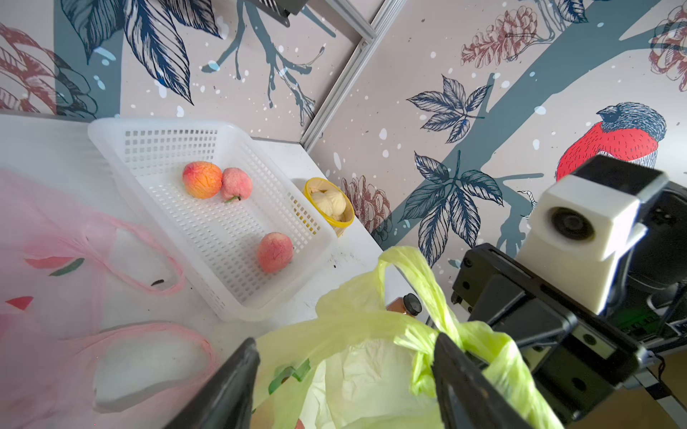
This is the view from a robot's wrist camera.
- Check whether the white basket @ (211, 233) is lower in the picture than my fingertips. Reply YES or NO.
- NO.
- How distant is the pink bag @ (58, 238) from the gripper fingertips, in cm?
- Estimated at 40.6 cm.
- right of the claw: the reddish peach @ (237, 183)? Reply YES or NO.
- NO
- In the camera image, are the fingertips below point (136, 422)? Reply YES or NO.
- NO.
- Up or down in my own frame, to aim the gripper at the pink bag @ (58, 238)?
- In gripper coordinates, the vertical direction toward the pink bag @ (58, 238) is down.
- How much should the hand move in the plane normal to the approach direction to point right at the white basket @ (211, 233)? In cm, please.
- The in-plane displacement from the gripper axis to the white basket @ (211, 233) amounts to 23.8 cm to the left and 14.7 cm down.
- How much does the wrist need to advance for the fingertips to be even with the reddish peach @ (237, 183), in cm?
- Roughly 38.9 cm.
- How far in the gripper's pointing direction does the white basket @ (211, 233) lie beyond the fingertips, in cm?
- 31.3 cm more.
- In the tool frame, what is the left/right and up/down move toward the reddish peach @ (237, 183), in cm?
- The alignment correction needed for the reddish peach @ (237, 183) in the gripper's own frame is 20.8 cm to the left and 8.6 cm down.
